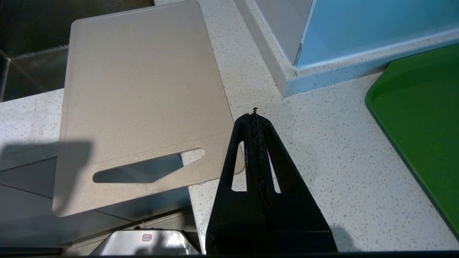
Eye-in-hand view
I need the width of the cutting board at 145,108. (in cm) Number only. 26.1
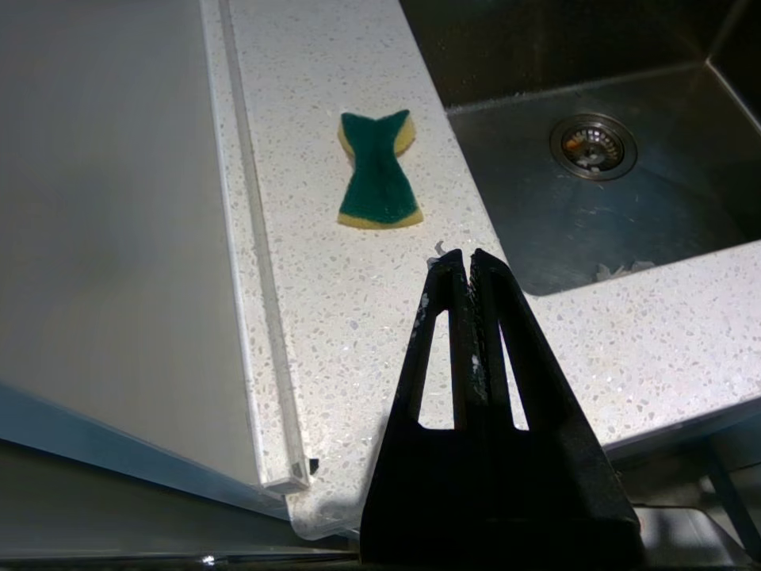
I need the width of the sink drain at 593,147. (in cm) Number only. 10.7
